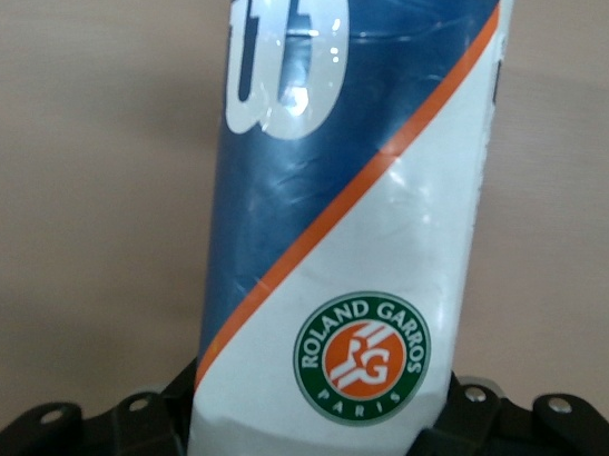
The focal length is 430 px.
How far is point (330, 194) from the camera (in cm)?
8.5
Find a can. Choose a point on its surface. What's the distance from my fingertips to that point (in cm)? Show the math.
Where the fingertips would meet: pixel (322, 347), depth ~ 16.4 cm
Can: pixel (369, 27), depth ~ 8.1 cm
Forward = object depth - fingertip depth = 8.1 - 16.4 = -8.3 cm
Right of the fingertips ~ 1.4 cm
Down from the fingertips ~ -9.1 cm
Straight-line distance = sqrt(forward**2 + right**2 + down**2) = sqrt((-8.3)**2 + 1.4**2 + (-9.1)**2) = 12.4 cm
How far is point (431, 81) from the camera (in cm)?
8.4
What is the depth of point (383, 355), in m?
0.090
